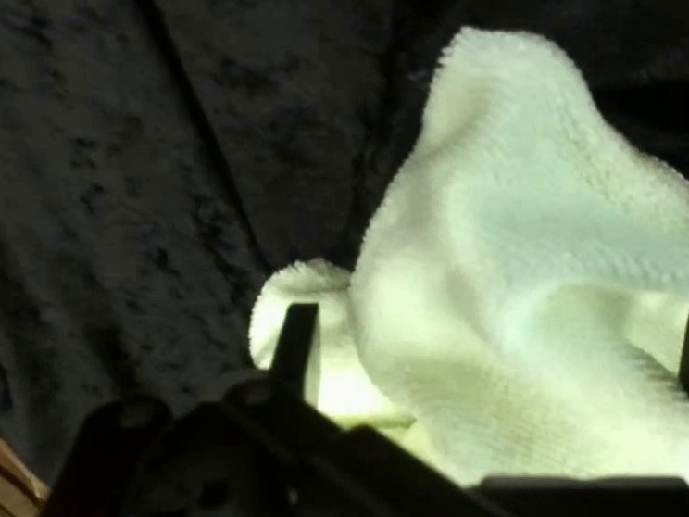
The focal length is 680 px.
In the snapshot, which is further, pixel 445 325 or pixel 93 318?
pixel 93 318

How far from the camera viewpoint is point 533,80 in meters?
0.149

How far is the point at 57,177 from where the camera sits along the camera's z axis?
0.690ft

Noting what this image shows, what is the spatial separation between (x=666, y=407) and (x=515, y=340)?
38 mm

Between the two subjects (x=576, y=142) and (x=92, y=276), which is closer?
(x=576, y=142)

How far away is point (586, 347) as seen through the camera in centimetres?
15.8

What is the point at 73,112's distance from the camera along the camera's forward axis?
0.645 feet

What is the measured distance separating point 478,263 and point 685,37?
0.231 ft

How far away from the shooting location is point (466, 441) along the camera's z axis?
166 mm

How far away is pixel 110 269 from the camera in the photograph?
0.744 feet

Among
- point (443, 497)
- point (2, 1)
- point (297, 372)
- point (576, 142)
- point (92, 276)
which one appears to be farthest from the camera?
point (92, 276)

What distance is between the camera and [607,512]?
9.0 cm

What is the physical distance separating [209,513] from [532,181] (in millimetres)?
96

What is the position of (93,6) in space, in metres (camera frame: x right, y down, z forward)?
(-0.065, -0.066, 0.178)

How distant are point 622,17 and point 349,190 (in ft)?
0.274

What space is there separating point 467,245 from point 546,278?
20 millimetres

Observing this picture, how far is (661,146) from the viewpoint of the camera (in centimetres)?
16.2

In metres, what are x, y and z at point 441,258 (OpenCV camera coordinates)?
(0.023, 0.000, 0.158)

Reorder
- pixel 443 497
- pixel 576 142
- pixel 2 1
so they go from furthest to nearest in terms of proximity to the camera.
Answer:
pixel 2 1 → pixel 576 142 → pixel 443 497

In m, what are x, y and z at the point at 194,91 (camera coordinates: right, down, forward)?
(-0.041, -0.046, 0.186)

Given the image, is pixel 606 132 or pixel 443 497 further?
pixel 606 132

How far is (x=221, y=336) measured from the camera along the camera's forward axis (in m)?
0.233

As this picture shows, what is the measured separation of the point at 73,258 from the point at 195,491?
0.135 metres
